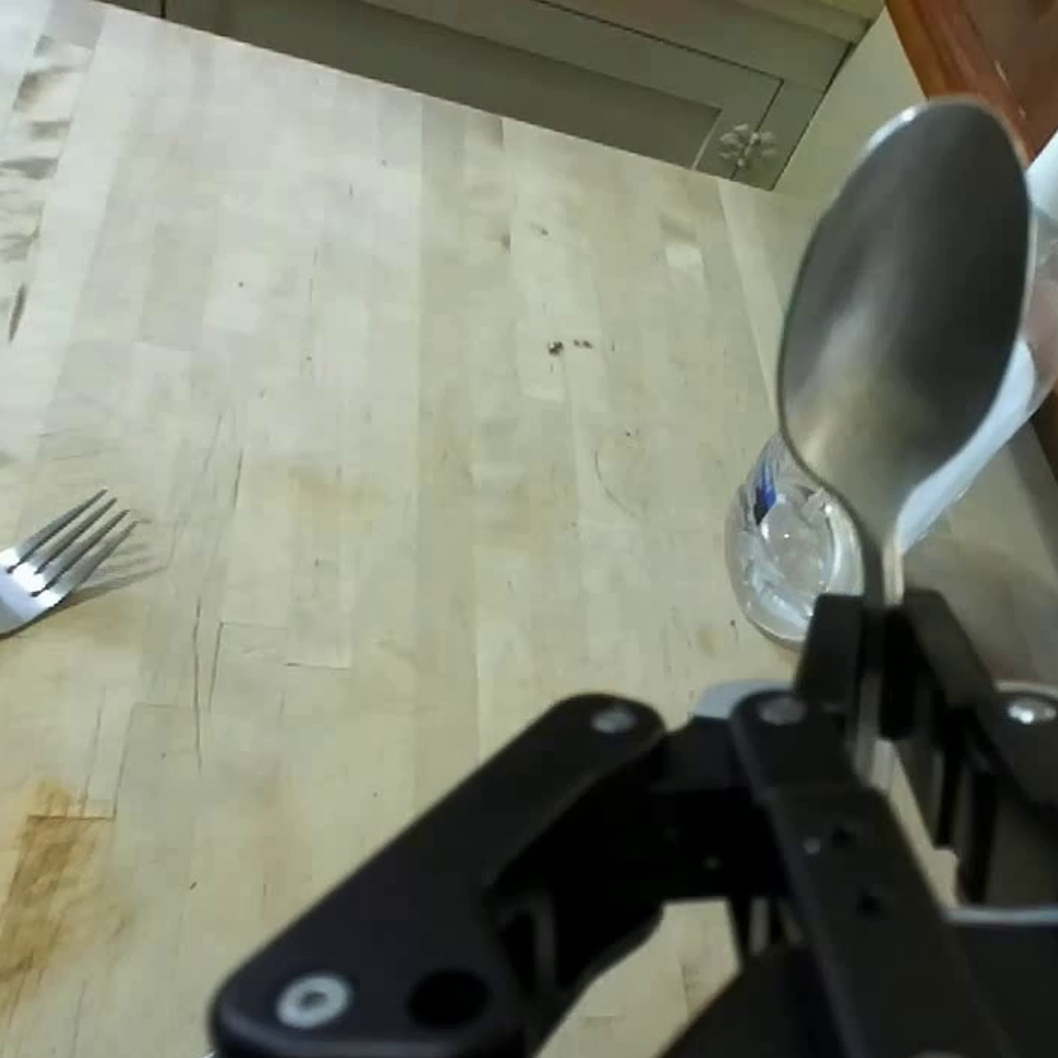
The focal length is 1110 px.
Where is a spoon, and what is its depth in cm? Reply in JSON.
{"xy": [902, 312], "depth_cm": 15.9}
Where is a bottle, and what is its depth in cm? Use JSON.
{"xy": [789, 527], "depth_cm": 47.0}
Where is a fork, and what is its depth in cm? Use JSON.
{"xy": [8, 592], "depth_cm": 36.7}
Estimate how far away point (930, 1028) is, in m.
0.073
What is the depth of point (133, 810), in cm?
34.6
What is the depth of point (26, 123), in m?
0.500
